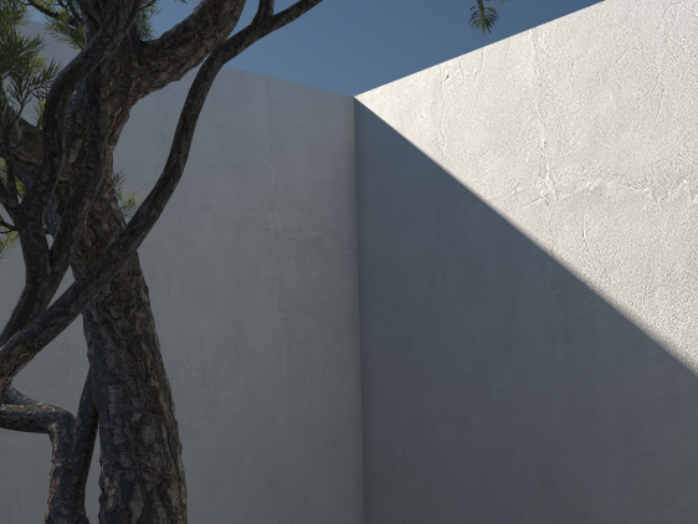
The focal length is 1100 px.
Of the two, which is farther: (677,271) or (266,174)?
(266,174)

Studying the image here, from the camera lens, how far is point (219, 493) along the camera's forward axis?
528 centimetres

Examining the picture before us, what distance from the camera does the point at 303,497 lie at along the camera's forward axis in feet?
18.4

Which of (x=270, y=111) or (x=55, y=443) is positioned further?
(x=270, y=111)

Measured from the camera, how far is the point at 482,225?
545 centimetres

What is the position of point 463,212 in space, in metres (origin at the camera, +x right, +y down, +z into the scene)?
(0.57, -0.24, 5.55)

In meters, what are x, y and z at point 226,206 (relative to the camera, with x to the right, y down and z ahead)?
(-0.61, -0.27, 5.56)

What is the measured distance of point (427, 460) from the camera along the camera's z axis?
18.3 feet

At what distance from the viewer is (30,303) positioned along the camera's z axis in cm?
127

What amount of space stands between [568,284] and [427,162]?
1.13 m

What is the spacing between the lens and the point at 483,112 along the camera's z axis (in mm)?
5517

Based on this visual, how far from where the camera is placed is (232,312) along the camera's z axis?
18.0 feet

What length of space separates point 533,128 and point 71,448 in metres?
3.84

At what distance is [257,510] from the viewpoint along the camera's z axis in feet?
17.8

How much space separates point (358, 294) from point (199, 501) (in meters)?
1.52

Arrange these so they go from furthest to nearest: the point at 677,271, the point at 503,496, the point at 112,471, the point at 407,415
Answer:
the point at 407,415, the point at 503,496, the point at 677,271, the point at 112,471

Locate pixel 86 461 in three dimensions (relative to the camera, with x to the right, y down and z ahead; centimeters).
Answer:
(-44, 33, 178)

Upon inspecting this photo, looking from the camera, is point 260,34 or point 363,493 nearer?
point 260,34

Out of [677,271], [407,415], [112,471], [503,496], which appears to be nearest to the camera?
[112,471]

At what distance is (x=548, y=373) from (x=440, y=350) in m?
0.69

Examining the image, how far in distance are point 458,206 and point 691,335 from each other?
145 centimetres

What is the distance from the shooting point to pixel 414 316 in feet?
18.8

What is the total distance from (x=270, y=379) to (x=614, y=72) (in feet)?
7.17
